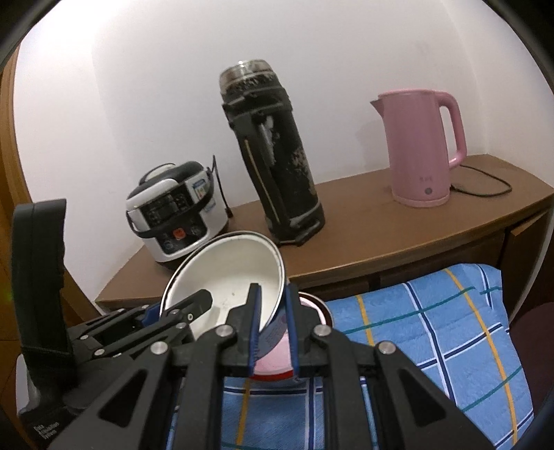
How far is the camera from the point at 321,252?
33.9 cm

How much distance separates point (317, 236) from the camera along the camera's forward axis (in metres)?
0.380

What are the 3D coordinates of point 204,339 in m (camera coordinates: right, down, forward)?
(-0.026, 0.040, 0.073)

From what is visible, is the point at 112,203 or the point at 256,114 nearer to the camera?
the point at 256,114

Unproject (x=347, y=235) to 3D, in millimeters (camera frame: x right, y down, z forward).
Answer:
(134, -3, 353)

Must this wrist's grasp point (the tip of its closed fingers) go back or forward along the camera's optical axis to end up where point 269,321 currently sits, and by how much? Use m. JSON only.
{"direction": "back", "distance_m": 0.019}

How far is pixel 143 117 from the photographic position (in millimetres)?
564

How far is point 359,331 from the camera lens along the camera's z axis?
9.33 inches

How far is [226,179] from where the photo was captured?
659 millimetres

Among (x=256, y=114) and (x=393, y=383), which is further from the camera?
(x=256, y=114)

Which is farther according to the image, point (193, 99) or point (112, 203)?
point (112, 203)

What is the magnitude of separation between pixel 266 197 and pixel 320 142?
35.9 cm

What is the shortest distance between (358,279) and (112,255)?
28.10 inches

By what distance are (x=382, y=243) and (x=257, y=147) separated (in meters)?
0.241

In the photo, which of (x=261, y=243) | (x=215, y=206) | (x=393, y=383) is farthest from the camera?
(x=215, y=206)

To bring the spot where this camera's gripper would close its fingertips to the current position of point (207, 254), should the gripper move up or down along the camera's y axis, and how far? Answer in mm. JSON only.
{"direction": "up", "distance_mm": 21}

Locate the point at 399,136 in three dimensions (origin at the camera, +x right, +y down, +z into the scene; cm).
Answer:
(24.1, -18.7, 30.9)

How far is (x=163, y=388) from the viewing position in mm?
51

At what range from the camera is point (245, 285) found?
0.177 m

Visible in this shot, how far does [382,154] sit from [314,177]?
0.234 m

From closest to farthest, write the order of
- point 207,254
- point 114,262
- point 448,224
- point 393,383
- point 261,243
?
point 393,383 → point 261,243 → point 207,254 → point 448,224 → point 114,262

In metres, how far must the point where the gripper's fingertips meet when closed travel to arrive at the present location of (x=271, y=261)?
0.031

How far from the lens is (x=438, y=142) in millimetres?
272

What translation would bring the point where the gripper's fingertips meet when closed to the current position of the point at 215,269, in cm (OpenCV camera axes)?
(-4.9, -0.8, 5.3)

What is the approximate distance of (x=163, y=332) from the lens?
0.325ft

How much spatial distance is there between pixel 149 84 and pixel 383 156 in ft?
2.696

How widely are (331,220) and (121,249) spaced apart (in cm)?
67.7
